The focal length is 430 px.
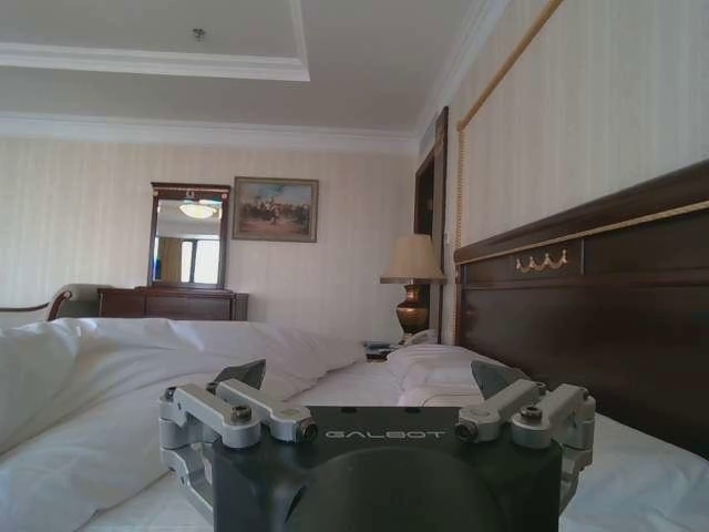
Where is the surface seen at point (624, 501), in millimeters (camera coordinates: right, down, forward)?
(383, 325, 602)

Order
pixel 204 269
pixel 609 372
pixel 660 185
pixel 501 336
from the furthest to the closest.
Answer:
pixel 204 269 > pixel 501 336 > pixel 609 372 > pixel 660 185

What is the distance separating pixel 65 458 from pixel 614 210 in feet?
3.917

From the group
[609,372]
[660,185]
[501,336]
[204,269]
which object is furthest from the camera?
[204,269]

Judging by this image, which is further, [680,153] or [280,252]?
[280,252]

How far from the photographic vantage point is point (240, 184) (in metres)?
4.074

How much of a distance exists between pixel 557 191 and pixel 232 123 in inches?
132.92

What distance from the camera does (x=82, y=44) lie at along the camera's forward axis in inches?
118.99

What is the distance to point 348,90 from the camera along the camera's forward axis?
333.9cm

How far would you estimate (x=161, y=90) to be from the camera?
3415 mm

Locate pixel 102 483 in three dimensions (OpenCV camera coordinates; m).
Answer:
(-0.367, 0.318, 0.637)

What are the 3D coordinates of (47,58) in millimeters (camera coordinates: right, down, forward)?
(-2176, -1519, 3087)

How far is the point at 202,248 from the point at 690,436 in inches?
150.15

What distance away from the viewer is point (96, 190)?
4.031 m

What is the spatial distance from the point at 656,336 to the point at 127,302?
3.624 meters

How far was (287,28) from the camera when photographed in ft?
9.074

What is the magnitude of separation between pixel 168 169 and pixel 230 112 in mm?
831

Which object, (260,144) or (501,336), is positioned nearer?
(501,336)

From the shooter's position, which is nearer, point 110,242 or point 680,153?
point 680,153

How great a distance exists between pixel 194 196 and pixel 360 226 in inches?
61.90

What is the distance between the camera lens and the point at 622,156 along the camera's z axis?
1085mm

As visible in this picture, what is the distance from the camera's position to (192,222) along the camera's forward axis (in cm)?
401.9

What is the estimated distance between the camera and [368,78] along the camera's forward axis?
10.294 feet
